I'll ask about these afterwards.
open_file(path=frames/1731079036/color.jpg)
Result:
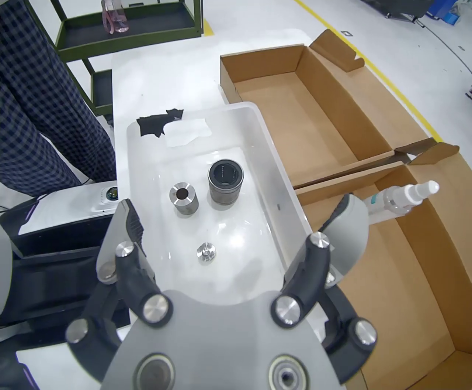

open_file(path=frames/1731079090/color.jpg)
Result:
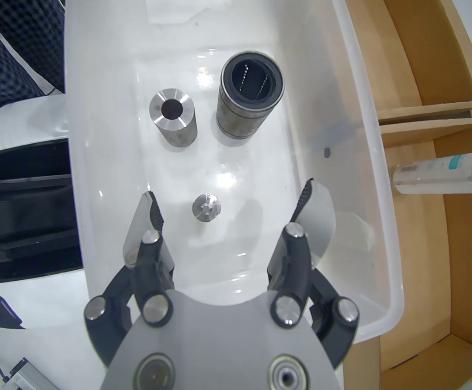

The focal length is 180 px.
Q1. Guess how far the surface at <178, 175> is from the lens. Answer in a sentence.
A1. From the lens, the surface at <178, 175> is about 7.8 inches away.

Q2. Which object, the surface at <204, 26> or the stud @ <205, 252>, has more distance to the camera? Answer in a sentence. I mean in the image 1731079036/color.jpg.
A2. Of the surface at <204, 26> and the stud @ <205, 252>, the one with the larger depth is the surface at <204, 26>.

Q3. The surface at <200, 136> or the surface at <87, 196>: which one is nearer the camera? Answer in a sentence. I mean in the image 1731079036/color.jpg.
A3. In the comparison between the surface at <200, 136> and the surface at <87, 196>, the closer to the camera is the surface at <200, 136>.

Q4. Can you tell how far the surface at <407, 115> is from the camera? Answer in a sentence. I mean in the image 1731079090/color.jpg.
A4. From where the picture was taken, the surface at <407, 115> is about 6.1 inches away.

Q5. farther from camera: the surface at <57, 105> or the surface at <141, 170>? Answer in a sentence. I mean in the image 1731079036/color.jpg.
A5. Of the surface at <57, 105> and the surface at <141, 170>, the one farther from the camera is the surface at <57, 105>.

